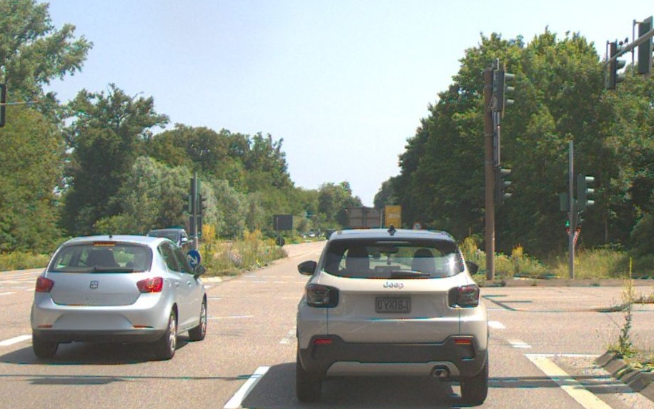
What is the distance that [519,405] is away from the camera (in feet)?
33.9

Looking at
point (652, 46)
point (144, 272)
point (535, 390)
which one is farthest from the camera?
point (652, 46)

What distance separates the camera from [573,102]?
60.5 m

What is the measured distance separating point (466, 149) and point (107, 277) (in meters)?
64.5

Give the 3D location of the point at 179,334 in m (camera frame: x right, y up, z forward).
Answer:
(-1.86, -1.57, 14.66)

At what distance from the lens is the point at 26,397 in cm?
1075

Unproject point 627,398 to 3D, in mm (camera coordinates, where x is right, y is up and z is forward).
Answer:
(2840, -1752, 10753)

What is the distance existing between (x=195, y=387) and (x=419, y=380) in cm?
274

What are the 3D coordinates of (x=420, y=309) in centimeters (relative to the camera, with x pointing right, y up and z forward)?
(80, -85, 984)

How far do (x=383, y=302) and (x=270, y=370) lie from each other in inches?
135

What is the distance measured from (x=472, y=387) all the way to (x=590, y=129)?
50.5 metres

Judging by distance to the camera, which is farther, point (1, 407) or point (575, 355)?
point (575, 355)

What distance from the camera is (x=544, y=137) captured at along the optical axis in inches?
2492

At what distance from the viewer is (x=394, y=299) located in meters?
9.86

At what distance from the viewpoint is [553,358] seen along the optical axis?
1403 cm

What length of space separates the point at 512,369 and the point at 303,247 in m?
4.04

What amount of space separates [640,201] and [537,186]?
5866 millimetres

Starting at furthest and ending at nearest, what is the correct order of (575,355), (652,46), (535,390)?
(652,46), (575,355), (535,390)

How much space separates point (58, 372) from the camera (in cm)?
1280

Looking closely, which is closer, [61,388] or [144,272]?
[61,388]

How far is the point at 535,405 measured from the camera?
33.8 ft

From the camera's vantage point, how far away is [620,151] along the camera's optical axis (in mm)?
58867

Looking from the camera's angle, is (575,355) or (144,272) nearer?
(144,272)
